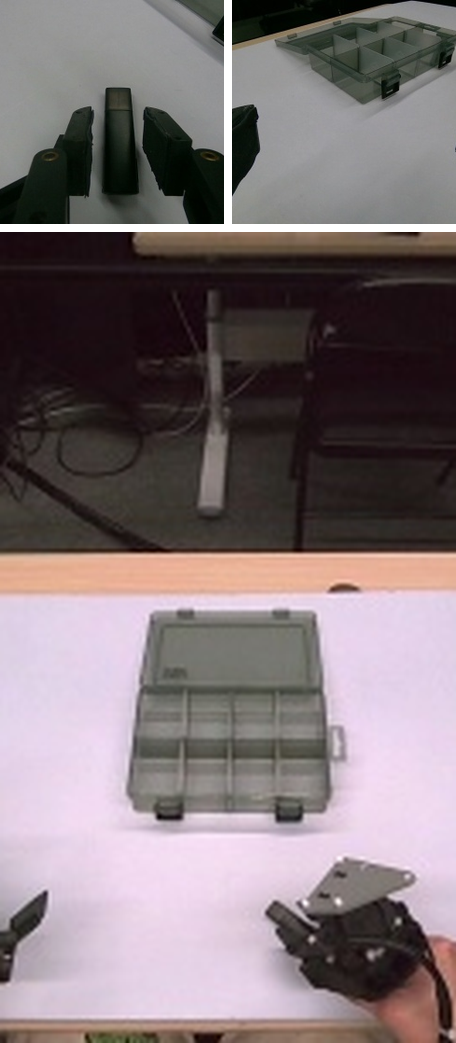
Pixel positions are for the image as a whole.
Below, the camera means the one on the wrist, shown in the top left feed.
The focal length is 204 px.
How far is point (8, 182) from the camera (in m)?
0.110
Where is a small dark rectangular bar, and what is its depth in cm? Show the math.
Pixel: (119, 140)
Edge pixels: (120, 88), (120, 194)
Size in pixels = 194 - 88 = 106 px
Physical size ≈ 6.0 cm
Distance = focal length · physical size / size in pixels = 204 · 6.0 / 106 = 11.5 cm
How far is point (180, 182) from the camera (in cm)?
7.2
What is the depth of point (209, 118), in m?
0.126
